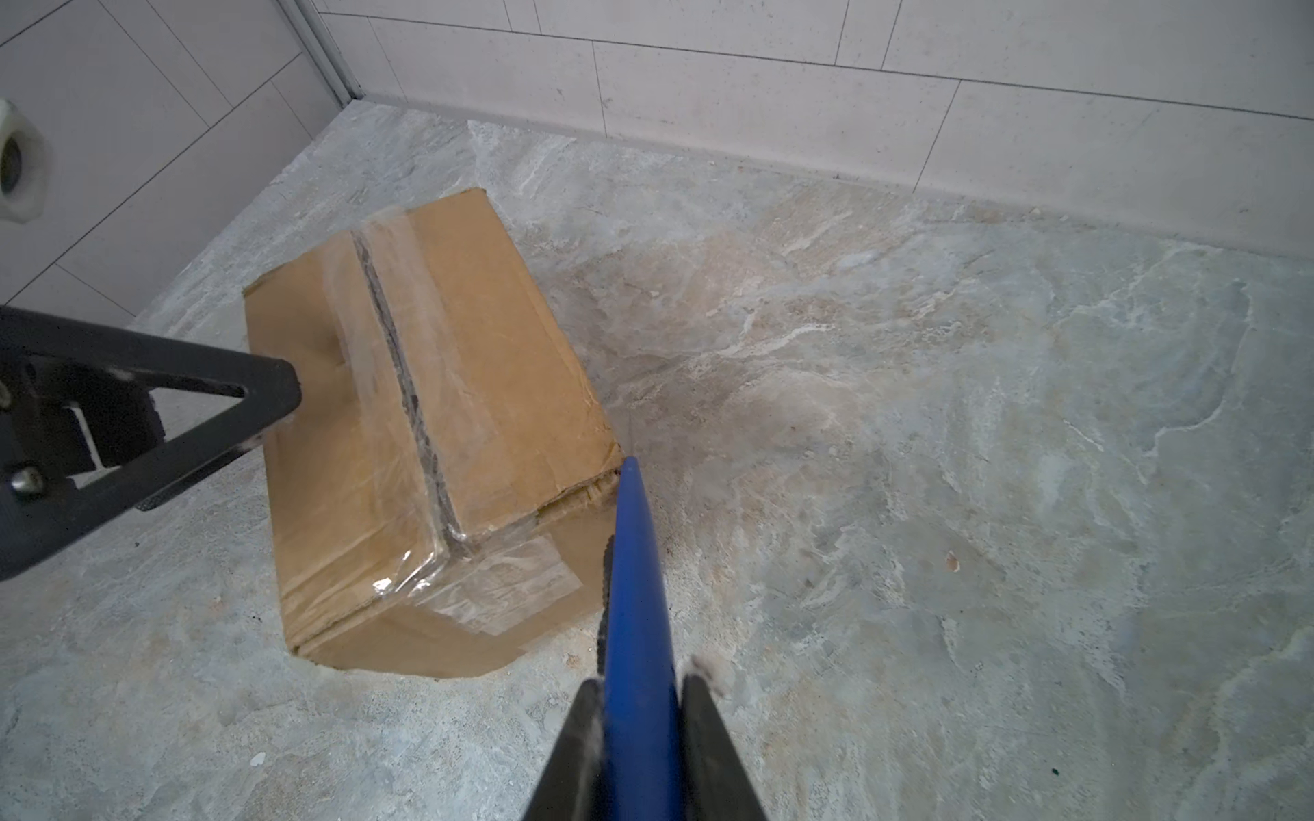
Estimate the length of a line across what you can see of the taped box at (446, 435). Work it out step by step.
True size ≈ 13.5 cm
Edges: (265, 457), (605, 416)
Size in pixels = √((605 − 265)² + (457 − 416)²) = 342 px
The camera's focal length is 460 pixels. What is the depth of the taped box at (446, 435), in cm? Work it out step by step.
Distance = focal length × true size / size in pixels = 460 × 13.5 / 342 = 18.2 cm
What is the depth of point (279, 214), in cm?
52.7
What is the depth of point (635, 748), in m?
0.073
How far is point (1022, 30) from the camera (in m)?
0.329
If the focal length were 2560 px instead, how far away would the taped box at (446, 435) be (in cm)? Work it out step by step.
Distance = focal length × true size / size in pixels = 2560 × 13.5 / 342 = 101.1 cm
